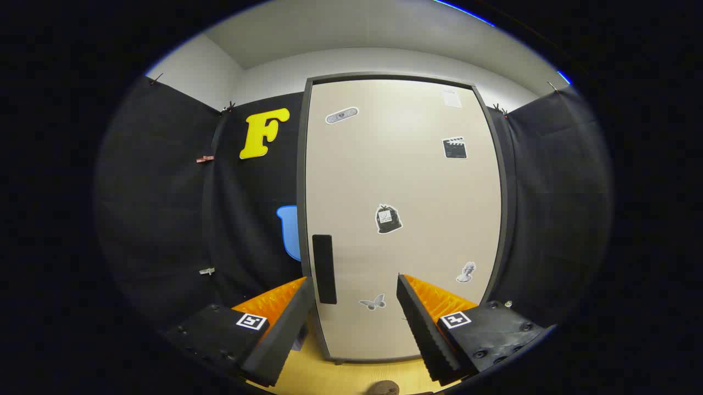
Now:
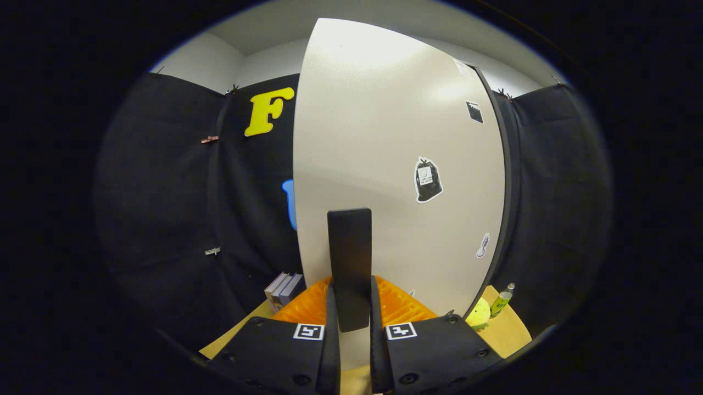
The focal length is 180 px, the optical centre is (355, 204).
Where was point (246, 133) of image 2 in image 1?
[241, 155]
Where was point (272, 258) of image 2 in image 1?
[266, 280]
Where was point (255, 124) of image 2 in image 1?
[250, 147]
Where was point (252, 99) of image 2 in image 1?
[248, 118]
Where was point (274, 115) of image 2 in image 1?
[269, 138]
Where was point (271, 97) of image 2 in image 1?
[267, 118]
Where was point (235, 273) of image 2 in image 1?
[230, 293]
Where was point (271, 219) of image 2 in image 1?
[265, 243]
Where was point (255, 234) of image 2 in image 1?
[249, 257]
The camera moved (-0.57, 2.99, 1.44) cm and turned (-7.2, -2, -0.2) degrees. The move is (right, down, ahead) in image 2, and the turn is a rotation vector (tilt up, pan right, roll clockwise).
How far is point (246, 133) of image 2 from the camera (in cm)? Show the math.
Same point in image 1: (241, 155)
Lens distortion: too large to triangulate
Depth by eye: about 70.0 cm
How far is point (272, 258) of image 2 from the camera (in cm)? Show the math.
Same point in image 1: (266, 280)
Lens distortion: too large to triangulate
Depth by eye: about 73.0 cm
